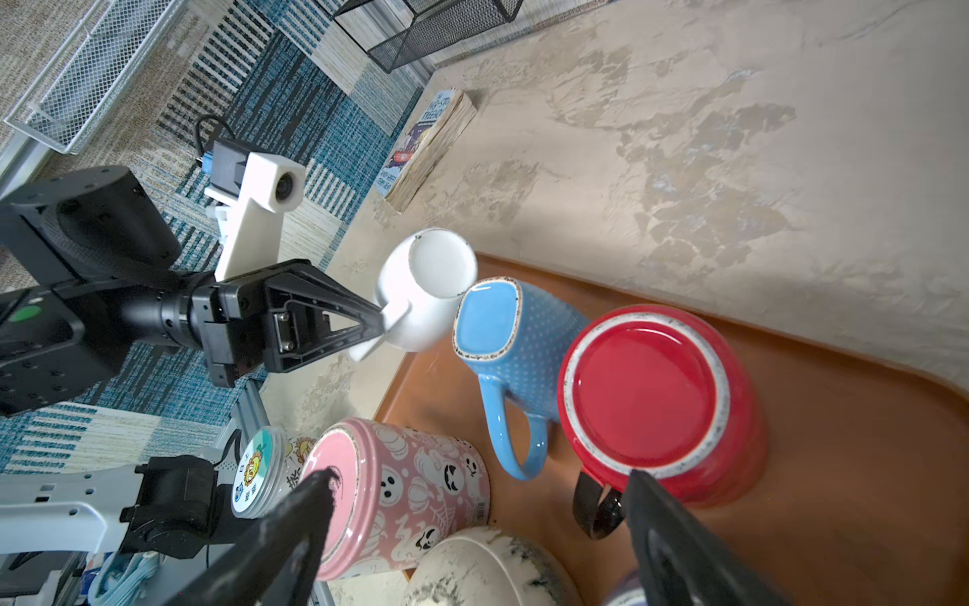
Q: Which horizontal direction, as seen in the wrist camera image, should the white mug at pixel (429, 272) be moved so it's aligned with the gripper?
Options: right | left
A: right
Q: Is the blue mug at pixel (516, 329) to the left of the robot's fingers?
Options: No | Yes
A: No
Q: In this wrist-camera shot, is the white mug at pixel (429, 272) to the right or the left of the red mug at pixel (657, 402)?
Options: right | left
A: left
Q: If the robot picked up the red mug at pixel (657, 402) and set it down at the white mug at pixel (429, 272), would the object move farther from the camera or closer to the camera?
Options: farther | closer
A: farther
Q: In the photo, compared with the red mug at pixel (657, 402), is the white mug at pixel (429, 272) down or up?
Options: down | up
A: up
